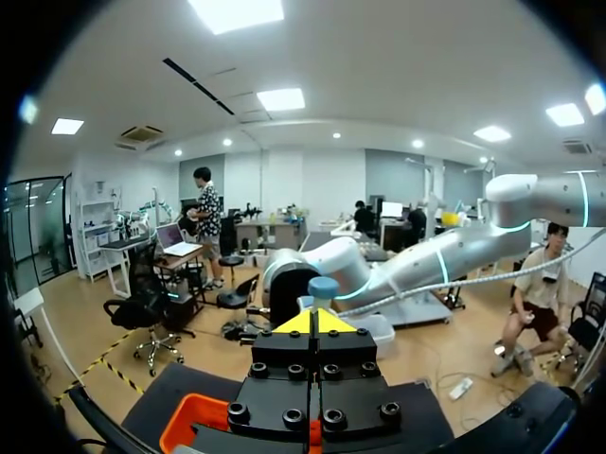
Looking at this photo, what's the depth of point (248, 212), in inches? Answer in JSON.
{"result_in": 159.1}

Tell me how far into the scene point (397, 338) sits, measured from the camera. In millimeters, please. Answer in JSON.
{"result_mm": 1549}

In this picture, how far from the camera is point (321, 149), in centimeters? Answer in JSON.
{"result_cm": 470.6}

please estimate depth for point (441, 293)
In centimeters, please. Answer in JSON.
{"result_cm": 225.6}

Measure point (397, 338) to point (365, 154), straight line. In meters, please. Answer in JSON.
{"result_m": 4.434}

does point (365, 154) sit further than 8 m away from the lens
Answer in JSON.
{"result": false}

